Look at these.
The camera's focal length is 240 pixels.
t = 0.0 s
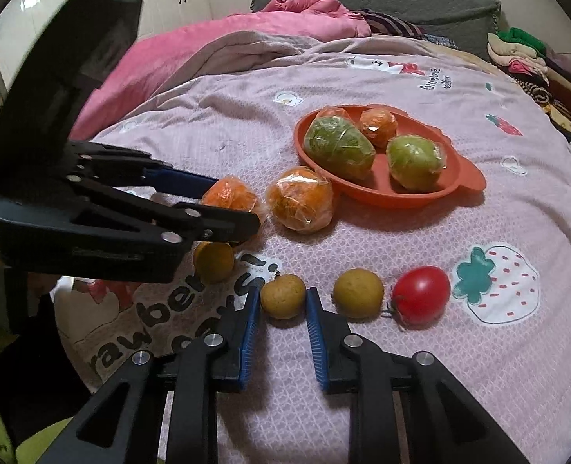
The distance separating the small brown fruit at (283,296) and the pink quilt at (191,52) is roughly 0.472 m.
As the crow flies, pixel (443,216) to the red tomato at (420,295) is 0.064 m.
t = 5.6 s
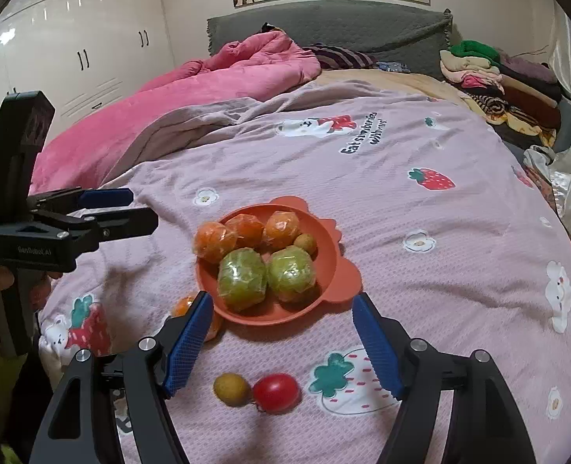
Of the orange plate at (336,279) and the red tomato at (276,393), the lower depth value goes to the red tomato.
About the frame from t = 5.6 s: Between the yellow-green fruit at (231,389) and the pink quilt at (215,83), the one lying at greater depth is the pink quilt.
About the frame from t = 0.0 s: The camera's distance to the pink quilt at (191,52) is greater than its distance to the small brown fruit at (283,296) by 0.227 m.
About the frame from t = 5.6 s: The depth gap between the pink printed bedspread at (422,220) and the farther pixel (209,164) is 0.130 m.
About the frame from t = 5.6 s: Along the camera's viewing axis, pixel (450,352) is 0.143 m out.
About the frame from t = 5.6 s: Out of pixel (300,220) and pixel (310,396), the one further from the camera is pixel (300,220).
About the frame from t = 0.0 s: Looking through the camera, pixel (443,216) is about 0.133 m away.
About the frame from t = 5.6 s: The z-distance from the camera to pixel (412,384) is 0.055 m.
